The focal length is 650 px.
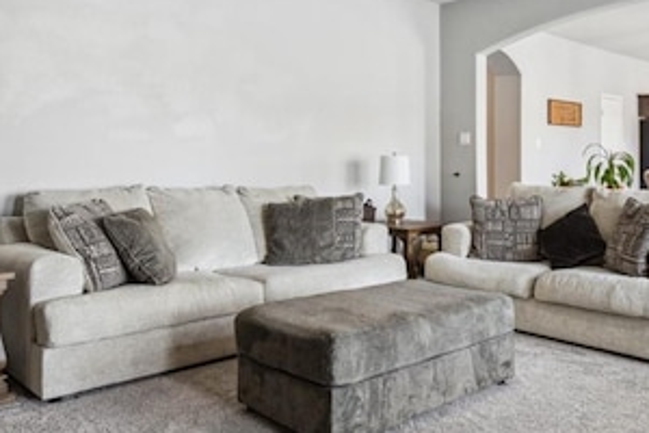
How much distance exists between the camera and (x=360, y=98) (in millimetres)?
5791

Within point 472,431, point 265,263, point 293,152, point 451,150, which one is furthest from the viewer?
point 451,150

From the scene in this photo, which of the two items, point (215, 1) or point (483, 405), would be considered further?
point (215, 1)

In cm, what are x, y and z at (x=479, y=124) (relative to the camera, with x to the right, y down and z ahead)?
(155, -93, 630)

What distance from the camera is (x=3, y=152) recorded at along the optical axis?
12.8 ft

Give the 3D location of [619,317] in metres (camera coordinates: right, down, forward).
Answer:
(1.68, 0.56, 3.68)

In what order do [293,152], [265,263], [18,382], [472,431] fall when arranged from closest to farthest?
[472,431], [18,382], [265,263], [293,152]

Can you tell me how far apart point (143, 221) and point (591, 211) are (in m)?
2.87

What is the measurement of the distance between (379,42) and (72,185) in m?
3.07

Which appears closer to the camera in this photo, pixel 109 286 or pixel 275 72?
pixel 109 286

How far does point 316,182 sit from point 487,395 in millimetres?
2776

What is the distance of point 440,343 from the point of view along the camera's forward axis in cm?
292

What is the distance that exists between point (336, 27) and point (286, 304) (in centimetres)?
324

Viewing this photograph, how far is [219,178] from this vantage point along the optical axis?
193 inches

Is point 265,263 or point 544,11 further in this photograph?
point 544,11

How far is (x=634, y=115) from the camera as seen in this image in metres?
9.44

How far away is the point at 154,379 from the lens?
3.50m

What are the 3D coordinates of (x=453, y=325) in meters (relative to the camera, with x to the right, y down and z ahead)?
(0.59, 0.48, 2.97)

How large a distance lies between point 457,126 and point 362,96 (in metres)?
1.16

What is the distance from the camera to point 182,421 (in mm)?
2984

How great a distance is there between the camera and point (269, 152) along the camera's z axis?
5.20 m

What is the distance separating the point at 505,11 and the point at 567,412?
4.06m

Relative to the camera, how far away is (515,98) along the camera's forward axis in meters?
7.50
